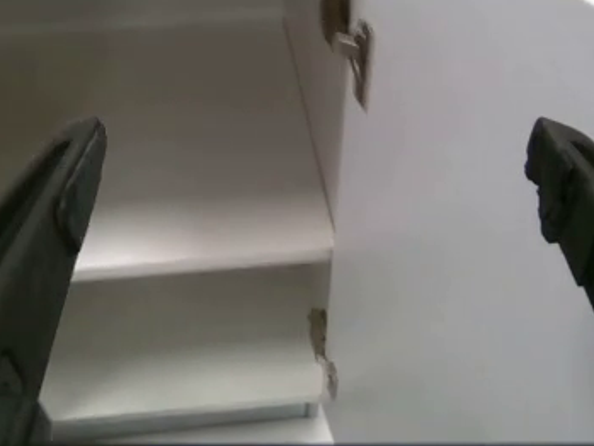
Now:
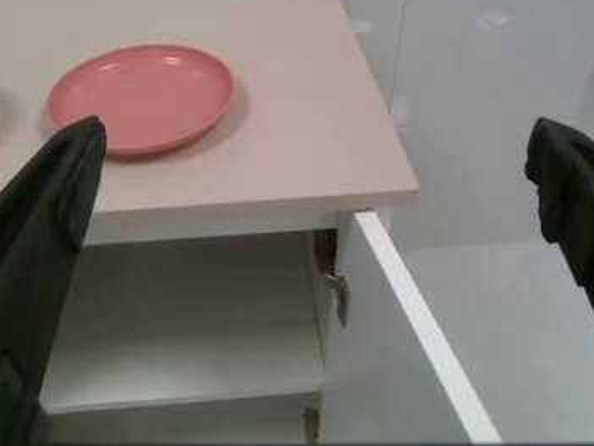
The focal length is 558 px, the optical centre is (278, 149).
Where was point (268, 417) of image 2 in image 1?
[262, 335]
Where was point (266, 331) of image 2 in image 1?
[258, 191]
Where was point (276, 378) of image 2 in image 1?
[272, 240]
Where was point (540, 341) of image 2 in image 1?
hidden
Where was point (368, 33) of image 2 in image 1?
out of view
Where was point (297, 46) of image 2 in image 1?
out of view
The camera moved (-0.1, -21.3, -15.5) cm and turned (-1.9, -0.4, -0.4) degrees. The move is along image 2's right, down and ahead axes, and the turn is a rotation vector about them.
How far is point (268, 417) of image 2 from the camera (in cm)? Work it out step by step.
Match in image 1: (262, 335)
Lens distortion: small
Corrected for the turn = (262, 335) rotated by (1.9, 0.4, 0.4) degrees = (265, 315)
Shift in y = 315 - 417 = -102 px
Pixels from centre = 315 - 149 = 166 px
Depth = (focal length × move down - pixels from centre × move ahead) / shift = (558 × (-21.3) - 166 × (-15.5)) / (-102) = (-11885.4 - (-2573)) / (-102) = -9312.4 / (-102) = 91.3 cm
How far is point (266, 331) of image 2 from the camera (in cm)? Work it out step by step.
Match in image 1: (258, 191)
Lens distortion: small
Corrected for the turn = (258, 191) rotated by (1.9, 0.4, 0.4) degrees = (262, 172)
Shift in y = 172 - 331 = -159 px
Pixels from centre = 172 - 149 = 23 px
Depth = (focal length × move down - pixels from centre × move ahead) / shift = (558 × (-21.3) - 23 × (-15.5)) / (-159) = (-11885.4 - (-356.5)) / (-159) = -11528.9 / (-159) = 72.5 cm
